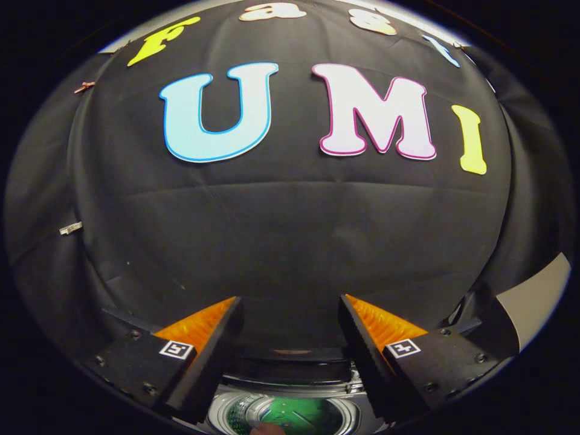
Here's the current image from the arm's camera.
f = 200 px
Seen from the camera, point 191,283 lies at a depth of 53.7 centimetres.
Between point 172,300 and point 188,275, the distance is 19.2 centimetres.
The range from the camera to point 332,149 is 43.2 centimetres.
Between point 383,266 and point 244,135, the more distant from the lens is point 383,266.
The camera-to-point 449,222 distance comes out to 50.6 centimetres.
